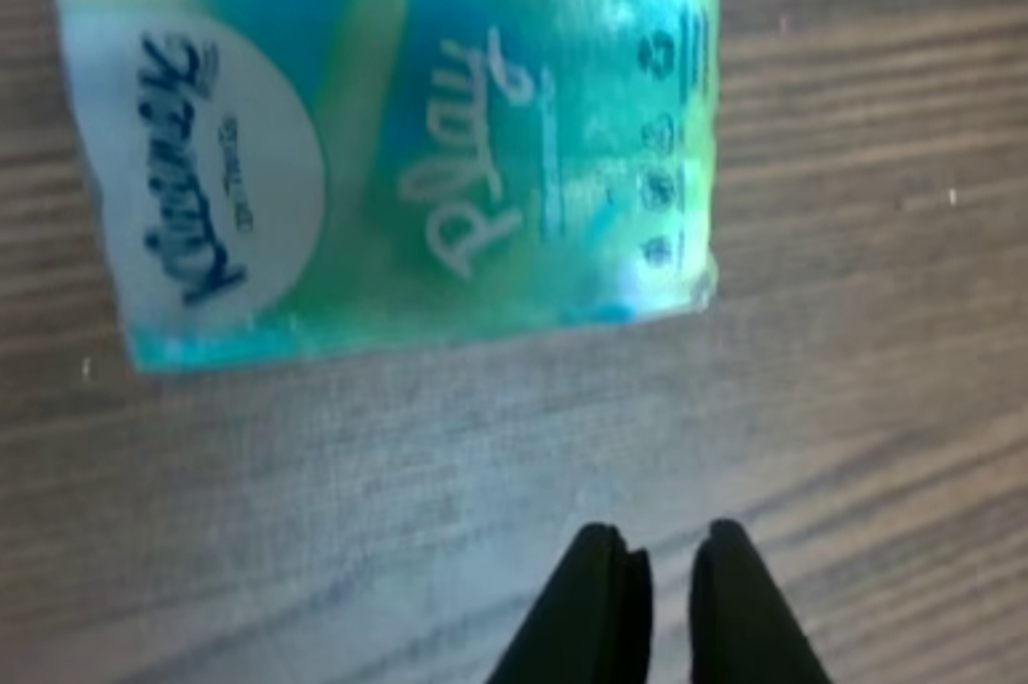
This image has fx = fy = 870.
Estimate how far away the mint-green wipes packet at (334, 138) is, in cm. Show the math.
True size ~ 7.2 cm
Endpoints: (81, 138), (712, 138)
Apparent size = 712 - 81 = 631 px
Depth = focal length * true size / apparent size = 870 * 7.2 / 631 = 9.9 cm
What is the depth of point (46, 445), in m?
0.131
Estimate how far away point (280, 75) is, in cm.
9.6
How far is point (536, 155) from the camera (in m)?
0.105
